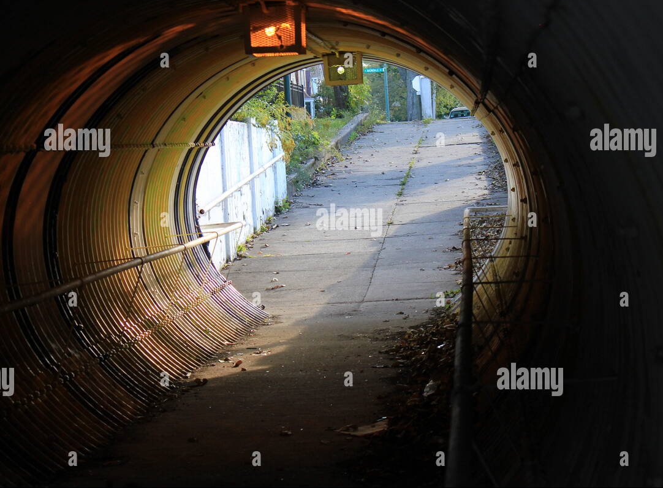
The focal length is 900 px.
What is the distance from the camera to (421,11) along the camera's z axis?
5732 mm

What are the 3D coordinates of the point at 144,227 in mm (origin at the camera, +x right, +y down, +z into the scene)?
(-2566, -232, 12484)

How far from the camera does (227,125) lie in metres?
19.0

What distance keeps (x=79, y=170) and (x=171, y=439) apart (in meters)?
3.21

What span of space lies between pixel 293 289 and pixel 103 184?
19.8 ft

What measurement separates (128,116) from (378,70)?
38.4m

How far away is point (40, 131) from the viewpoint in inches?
341

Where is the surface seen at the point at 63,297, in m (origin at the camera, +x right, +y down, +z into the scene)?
(-2.80, 0.56, 9.49)

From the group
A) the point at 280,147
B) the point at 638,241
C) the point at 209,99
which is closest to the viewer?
the point at 638,241

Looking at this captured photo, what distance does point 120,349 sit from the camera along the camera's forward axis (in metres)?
10.2

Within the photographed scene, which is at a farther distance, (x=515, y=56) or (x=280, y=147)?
(x=280, y=147)

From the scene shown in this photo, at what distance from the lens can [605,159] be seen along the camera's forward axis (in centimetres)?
356

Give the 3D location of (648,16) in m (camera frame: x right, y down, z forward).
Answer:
(0.88, -0.63, 2.50)

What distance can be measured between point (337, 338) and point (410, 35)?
521cm

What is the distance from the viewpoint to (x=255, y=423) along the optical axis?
355 inches

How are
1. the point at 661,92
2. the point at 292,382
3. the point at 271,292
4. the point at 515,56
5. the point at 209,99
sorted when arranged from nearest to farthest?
1. the point at 661,92
2. the point at 515,56
3. the point at 292,382
4. the point at 209,99
5. the point at 271,292

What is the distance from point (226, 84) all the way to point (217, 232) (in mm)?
2411

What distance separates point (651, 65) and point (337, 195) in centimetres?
2210

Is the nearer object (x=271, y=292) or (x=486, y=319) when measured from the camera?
(x=486, y=319)

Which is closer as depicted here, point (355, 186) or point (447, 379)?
point (447, 379)

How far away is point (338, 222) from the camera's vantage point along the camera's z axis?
22004 mm

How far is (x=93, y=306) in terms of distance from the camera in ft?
32.9

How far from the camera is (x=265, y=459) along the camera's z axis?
7.85 meters
